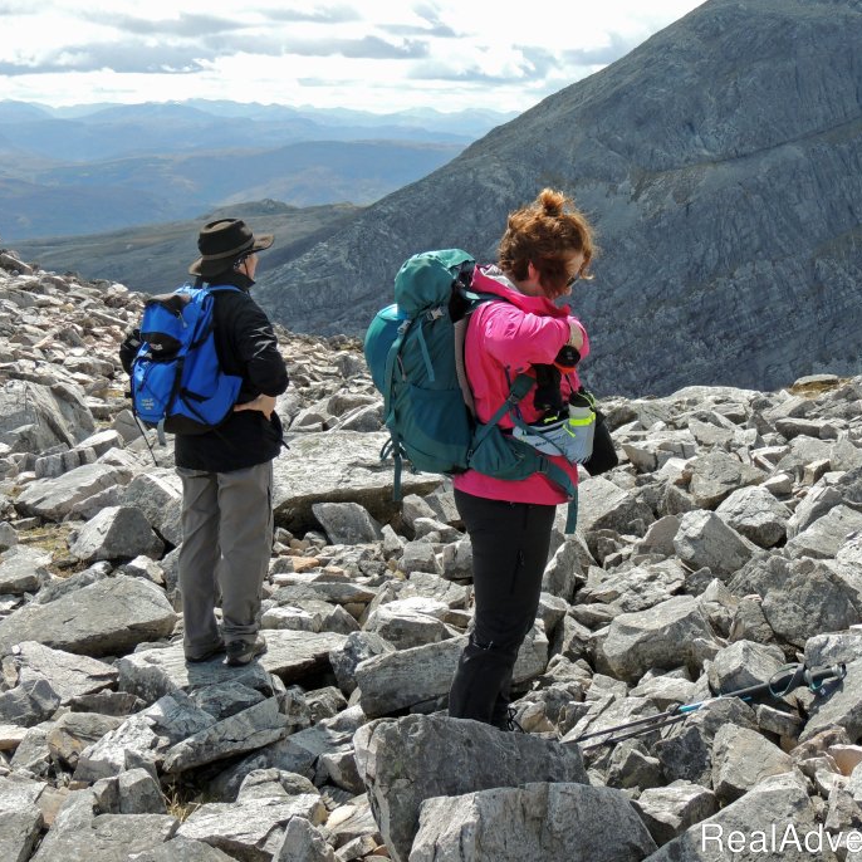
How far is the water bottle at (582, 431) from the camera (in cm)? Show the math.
Edges: (579, 390), (588, 460)
Real size ~ 37.7 cm
Size in the image = sqrt((588 - 579)**2 + (460 - 390)**2) = 71 px
Focal length ~ 1090 px
Depth = focal length * real size / size in the image = 1090 * 37.7 / 71 = 578.8 cm
